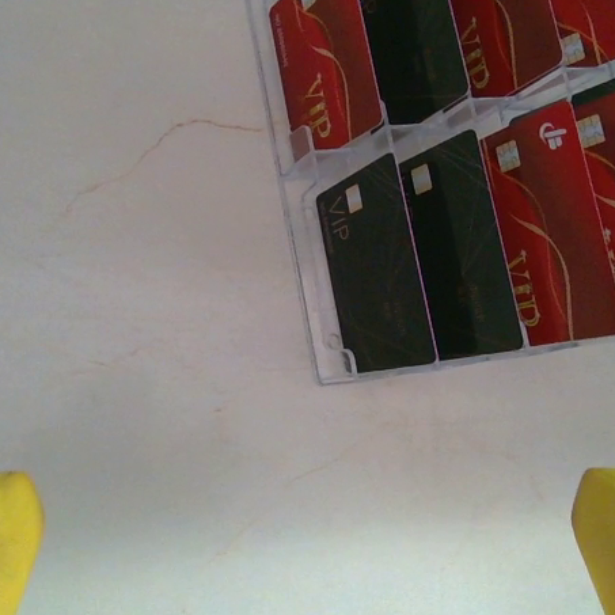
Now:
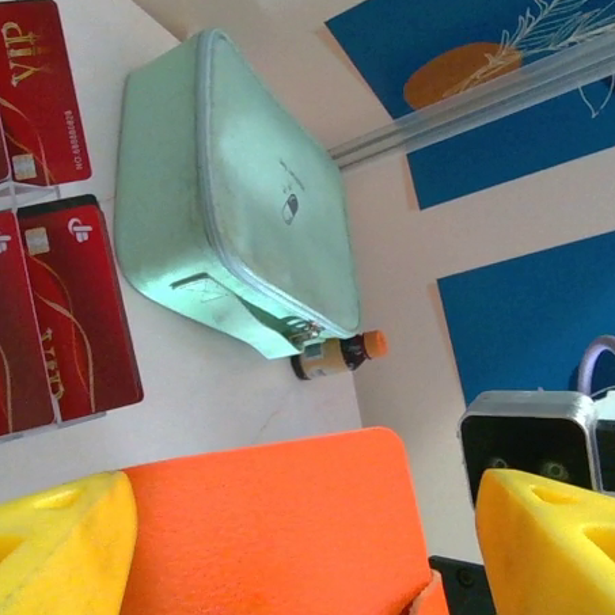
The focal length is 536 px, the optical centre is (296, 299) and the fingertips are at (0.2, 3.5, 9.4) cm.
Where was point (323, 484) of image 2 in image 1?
out of view
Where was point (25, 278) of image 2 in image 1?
[585, 173]
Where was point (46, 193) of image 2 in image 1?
[598, 74]
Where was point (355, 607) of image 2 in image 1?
out of view
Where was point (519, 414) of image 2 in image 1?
out of view
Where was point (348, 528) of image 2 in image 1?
out of view
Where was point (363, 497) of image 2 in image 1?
out of view
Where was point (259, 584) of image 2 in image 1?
out of view
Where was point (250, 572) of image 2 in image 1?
out of view
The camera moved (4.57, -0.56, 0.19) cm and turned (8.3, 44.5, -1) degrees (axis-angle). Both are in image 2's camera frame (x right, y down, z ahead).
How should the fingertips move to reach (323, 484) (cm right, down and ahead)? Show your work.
Same point in image 1: out of view, so can't triangulate
Depth by eye ≈ 10.8 cm
Right of the camera = (x - centre x) × depth / focal length = (323 - 296) × 10.8 / 536 = 0.5 cm
Down from the camera = (y - centre y) × depth / focal length = (484 - 299) × 10.8 / 536 = 3.7 cm
Offset = (right, down, depth) - fingertips = (0.5, 3.7, 10.8) - (0.2, 3.5, 9.4) = (0.3, 0.2, 1.4) cm
Between the fingers? maybe
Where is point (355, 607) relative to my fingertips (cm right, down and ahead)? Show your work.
Same point in image 1: out of view, so can't triangulate
Depth by eye ≈ 10.5 cm
Right of the camera = (x - centre x) × depth / focal length = (355 - 296) × 10.5 / 536 = 1.2 cm
Down from the camera = (y - centre y) × depth / focal length = (607 - 299) × 10.5 / 536 = 6.0 cm
Offset = (right, down, depth) - fingertips = (1.2, 6.0, 10.5) - (0.2, 3.5, 9.4) = (1.0, 2.5, 1.1) cm
Between the fingers? no
